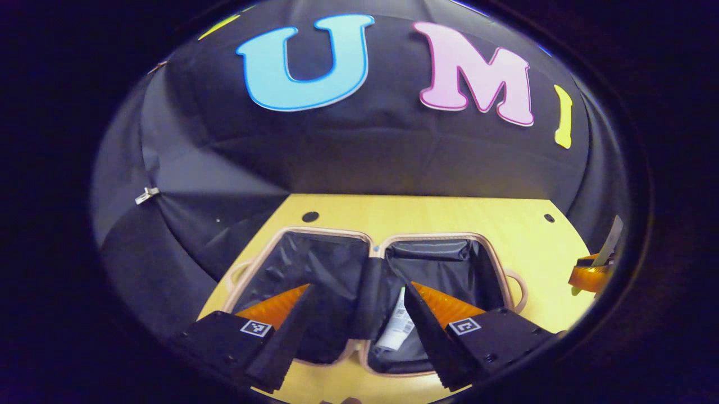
1. Work out how much farther point (251, 142) lies from the camera than point (431, 77) does.
About 14.2 centimeters.
2. Distance from the suitcase at (314, 233) to point (373, 311)?
22.1 centimeters or so.
3. What's the depth of the suitcase at (314, 233) in this frame?
Approximately 36.9 centimeters.
